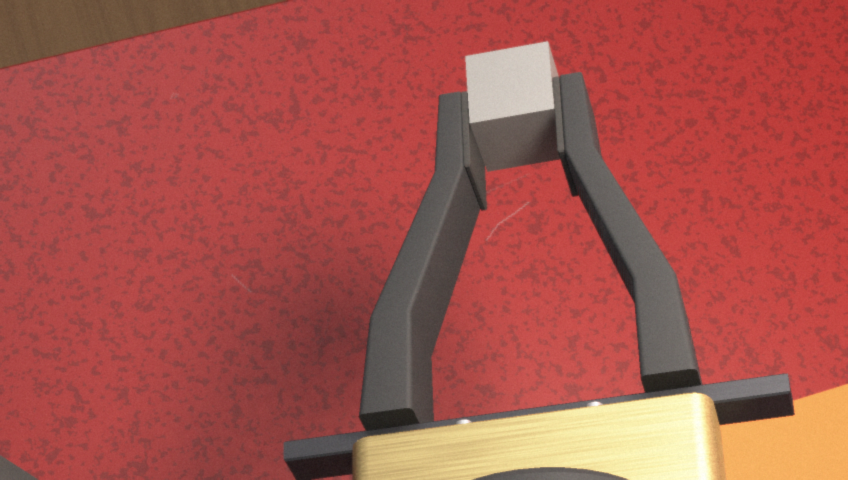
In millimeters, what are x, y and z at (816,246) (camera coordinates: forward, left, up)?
(821, -139, -2)

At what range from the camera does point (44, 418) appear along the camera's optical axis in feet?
2.53

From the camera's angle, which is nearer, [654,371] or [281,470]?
[654,371]

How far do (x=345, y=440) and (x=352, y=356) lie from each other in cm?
18.4

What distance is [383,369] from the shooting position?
606mm

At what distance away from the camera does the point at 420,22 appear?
859 millimetres

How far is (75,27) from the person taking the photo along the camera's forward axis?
1837mm

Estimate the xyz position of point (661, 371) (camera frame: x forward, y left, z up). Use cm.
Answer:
(58.5, -6.0, -3.3)

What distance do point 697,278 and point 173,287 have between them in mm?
183

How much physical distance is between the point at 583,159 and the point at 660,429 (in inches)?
3.49

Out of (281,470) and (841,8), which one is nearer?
(281,470)

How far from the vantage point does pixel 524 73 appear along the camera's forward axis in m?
0.65

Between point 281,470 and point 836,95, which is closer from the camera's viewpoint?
point 281,470

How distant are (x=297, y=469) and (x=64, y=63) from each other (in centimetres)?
27.9

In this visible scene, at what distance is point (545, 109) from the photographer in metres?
0.64

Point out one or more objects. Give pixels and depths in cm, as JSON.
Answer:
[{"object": "block", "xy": [513, 105], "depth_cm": 64.6}]

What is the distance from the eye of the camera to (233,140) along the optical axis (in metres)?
0.83

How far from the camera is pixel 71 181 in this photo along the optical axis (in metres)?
0.82
